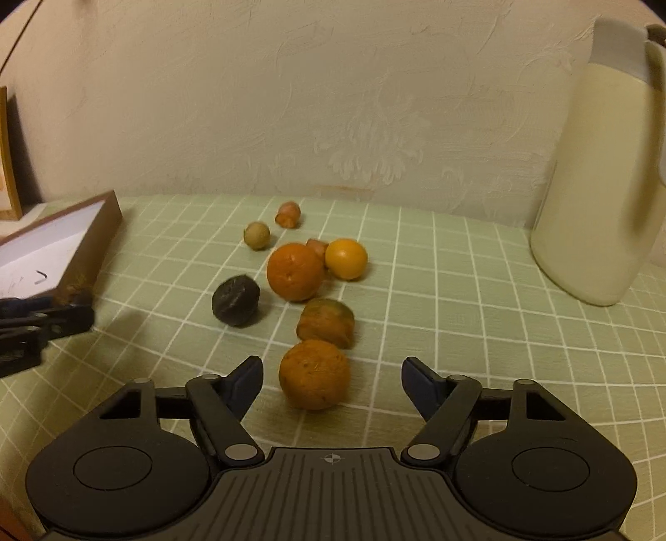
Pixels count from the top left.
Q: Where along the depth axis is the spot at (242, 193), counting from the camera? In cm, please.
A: 41.1 centimetres
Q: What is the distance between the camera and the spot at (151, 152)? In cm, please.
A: 39.0 centimetres
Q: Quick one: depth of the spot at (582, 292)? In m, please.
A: 0.225 metres
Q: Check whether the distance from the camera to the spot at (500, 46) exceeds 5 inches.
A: yes
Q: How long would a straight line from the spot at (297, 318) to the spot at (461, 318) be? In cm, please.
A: 12.5 centimetres
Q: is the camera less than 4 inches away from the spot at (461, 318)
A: no
